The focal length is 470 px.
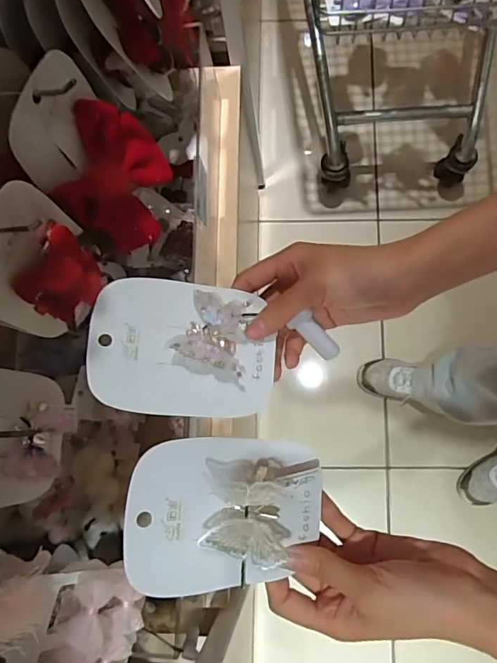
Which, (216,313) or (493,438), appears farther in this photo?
(493,438)

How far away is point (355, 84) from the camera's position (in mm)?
1331

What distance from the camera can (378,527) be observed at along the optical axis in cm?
99.9

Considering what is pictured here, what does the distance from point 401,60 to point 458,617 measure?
58.39 inches

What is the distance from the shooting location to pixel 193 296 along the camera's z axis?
12.38 inches

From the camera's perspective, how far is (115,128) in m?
0.373

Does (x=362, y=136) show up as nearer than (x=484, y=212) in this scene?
No

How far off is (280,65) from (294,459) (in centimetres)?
139.3

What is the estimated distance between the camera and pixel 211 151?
2.604 feet

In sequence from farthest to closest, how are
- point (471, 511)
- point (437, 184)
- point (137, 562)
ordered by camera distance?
point (437, 184) → point (471, 511) → point (137, 562)

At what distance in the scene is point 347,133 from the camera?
1289 mm

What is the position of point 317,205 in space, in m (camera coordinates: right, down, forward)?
(0.184, -0.330, 1.237)

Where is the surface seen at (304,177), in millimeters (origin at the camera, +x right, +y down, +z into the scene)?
(153, -410, 1265)

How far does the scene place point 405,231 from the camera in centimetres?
119.6

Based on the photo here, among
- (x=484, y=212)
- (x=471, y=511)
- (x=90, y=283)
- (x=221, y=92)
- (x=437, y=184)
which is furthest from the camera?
(x=437, y=184)

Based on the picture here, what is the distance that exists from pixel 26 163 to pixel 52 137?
0.028 metres

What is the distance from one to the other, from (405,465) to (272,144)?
35.38 inches

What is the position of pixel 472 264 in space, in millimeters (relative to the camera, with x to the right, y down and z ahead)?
(145, -43, 292)

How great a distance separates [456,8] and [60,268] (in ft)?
2.263

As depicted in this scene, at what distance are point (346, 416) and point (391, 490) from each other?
198 mm

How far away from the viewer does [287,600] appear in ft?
0.914

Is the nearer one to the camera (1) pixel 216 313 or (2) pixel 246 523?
(2) pixel 246 523

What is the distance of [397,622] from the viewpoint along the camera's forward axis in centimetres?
24.8
